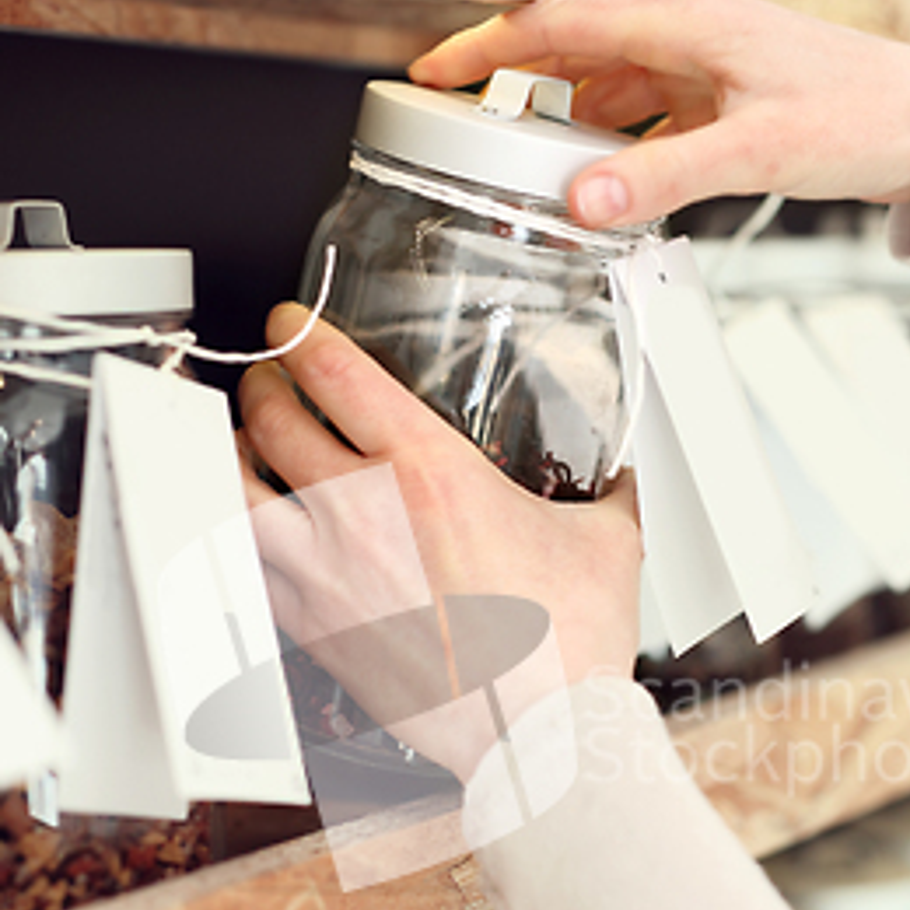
[request] Is the white price tag at pixel (169, 614) nearer to the camera than the glass jar at pixel (484, 271), or the other way round?
[reply] The white price tag.
[request] Give me the depth of pixel (397, 659). A rough figure will do.
[reply] 76 cm.
[request] Looking at this photo, what's the depth of pixel (376, 288)? A rough figure will do.
[reply] 80 cm.
